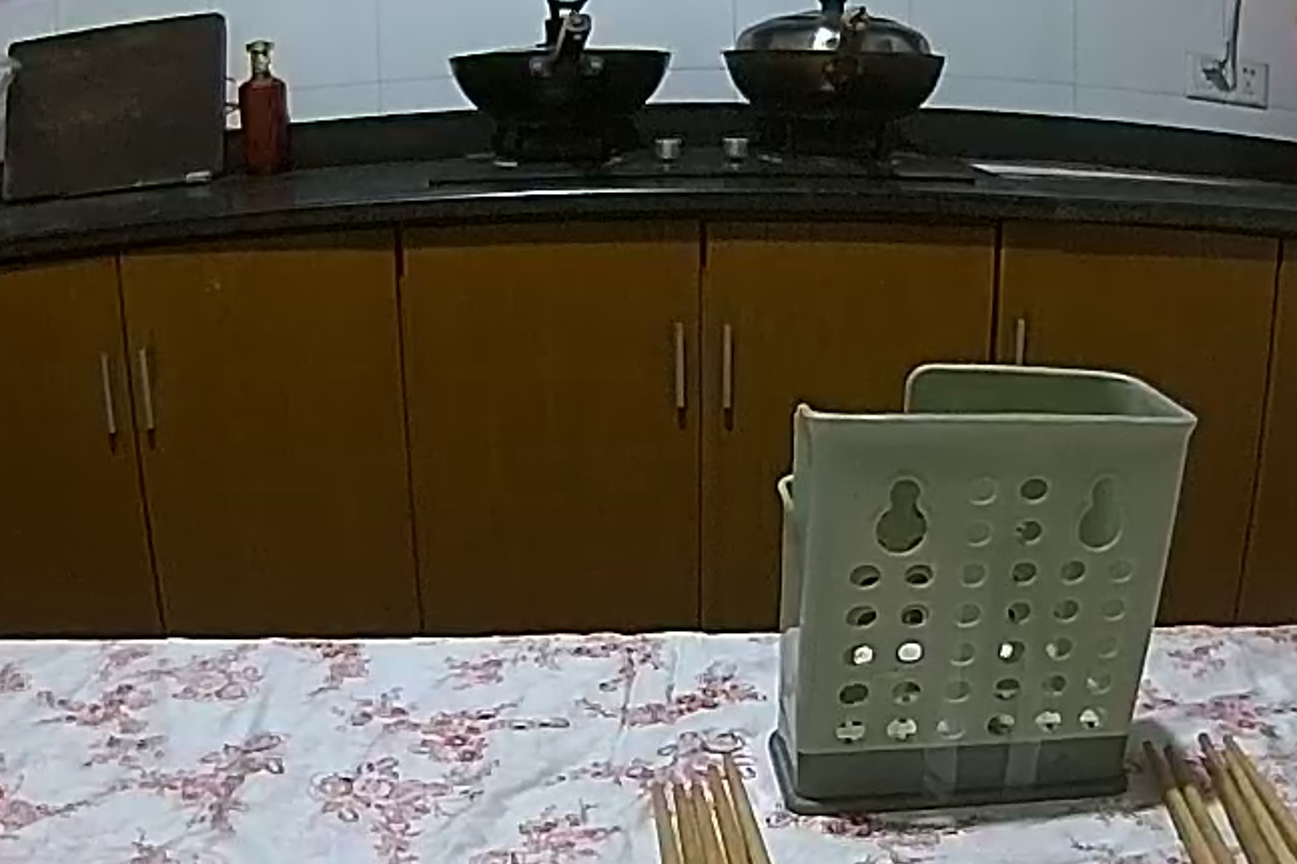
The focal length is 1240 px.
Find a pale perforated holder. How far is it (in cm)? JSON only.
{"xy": [973, 542], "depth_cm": 39.1}
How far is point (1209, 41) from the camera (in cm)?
189.4
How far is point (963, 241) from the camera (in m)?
1.50
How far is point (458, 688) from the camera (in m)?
0.52
